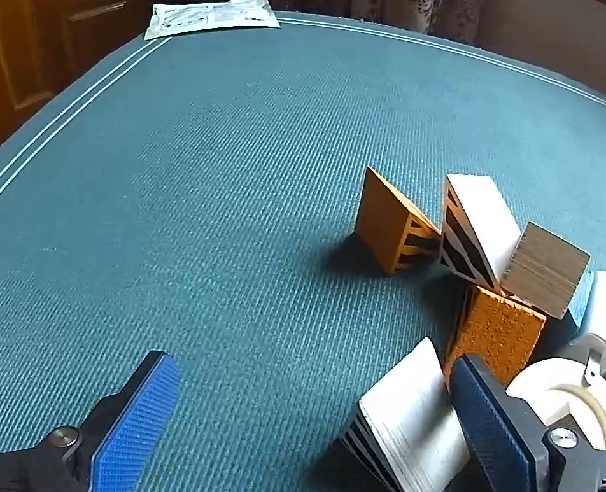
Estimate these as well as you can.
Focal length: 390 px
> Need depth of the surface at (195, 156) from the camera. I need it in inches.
~8.7 in
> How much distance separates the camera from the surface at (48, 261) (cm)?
~16.4 cm
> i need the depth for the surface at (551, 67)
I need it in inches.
~20.3 in
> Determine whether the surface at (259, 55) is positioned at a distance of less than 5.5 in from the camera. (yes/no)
No
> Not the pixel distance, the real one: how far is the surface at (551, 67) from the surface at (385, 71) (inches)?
~16.8 in
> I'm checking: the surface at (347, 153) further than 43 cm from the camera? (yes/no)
No
